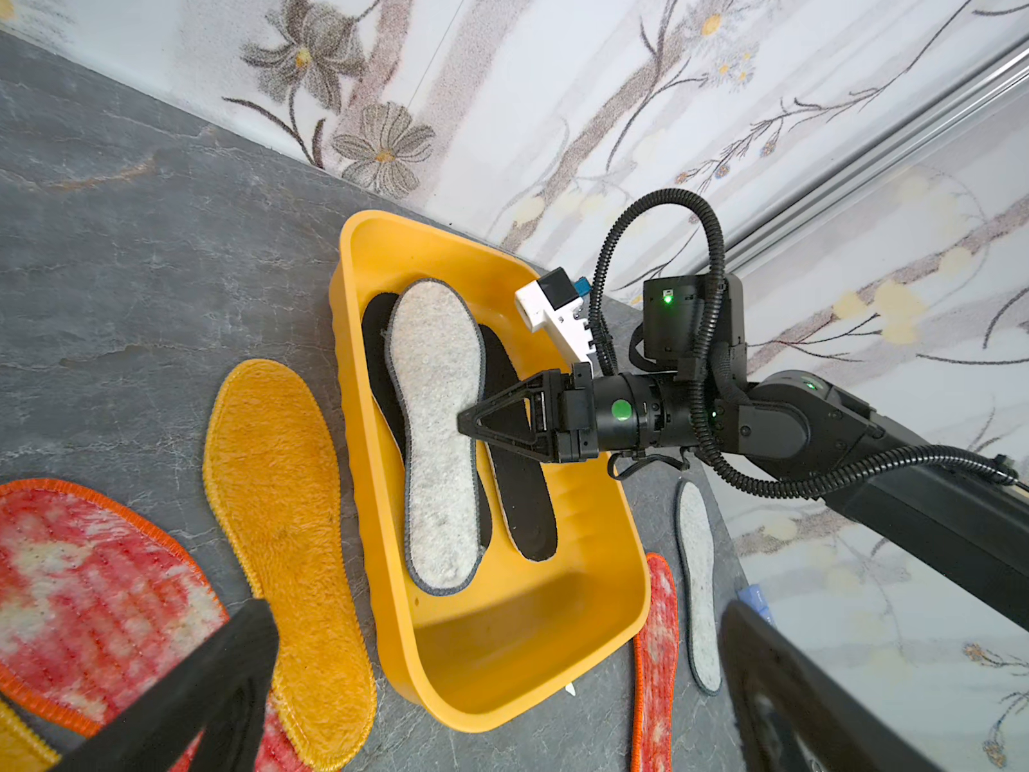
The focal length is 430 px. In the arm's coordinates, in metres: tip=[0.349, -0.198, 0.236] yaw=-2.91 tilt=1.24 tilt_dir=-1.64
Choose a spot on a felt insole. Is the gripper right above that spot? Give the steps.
Felt insole: pixel (438, 434)
Where the gripper would land: (239, 688)
Error right in the image ≈ 0.078 m
Error up in the image ≈ 0.153 m
Image right, in the arm's axes = (cos(yaw), sin(yaw)) = (cos(-2.91), sin(-2.91)) = (-0.973, -0.230)
Image up, in the arm's axes = (-sin(yaw), cos(yaw)) = (0.230, -0.973)
Move = error right × image right + error up × image up = 0.078 × (-0.973, -0.230) + 0.153 × (0.230, -0.973) = (-0.041, -0.167) m
Target = tip + move = (0.349, -0.198) + (-0.041, -0.167) = (0.308, -0.365) m
Length of the move = √((-0.041)² + (-0.167)²) = 0.172 m
Lined up (within 0.02 m)? 0.172 ≥ 0.02, so no
